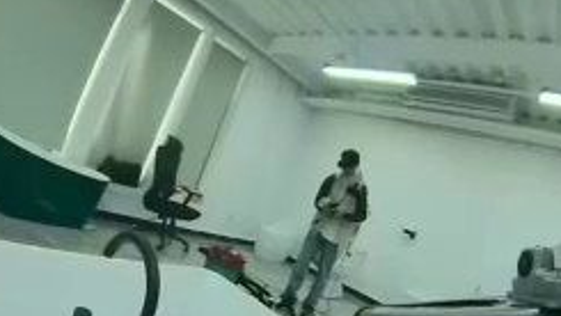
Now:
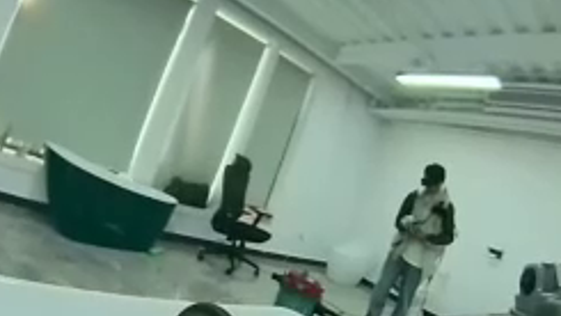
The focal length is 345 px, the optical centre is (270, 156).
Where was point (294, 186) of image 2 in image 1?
[224, 167]
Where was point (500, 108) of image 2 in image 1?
[418, 102]
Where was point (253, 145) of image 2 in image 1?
[185, 127]
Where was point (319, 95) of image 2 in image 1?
[251, 81]
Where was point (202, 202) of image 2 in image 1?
[134, 181]
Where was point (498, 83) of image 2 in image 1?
[414, 79]
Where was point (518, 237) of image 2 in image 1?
[431, 220]
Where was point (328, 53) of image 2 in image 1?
[261, 42]
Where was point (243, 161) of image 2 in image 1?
[175, 142]
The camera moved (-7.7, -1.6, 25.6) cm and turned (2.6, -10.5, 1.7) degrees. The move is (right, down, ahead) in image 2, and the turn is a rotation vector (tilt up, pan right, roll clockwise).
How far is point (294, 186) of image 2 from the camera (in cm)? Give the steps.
Same point in image 1: (224, 167)
Lens distortion: small
Corrected for the turn = (224, 167) rotated by (-2.6, 10.5, -1.7) degrees = (288, 183)
Parallax in x = 288 - 294 = -6 px, too small to triangulate
Estimated depth: about 507.9 cm
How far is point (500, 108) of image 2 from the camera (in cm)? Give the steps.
Same point in image 1: (418, 102)
Lens distortion: too large to triangulate
Estimated depth: about 377.4 cm
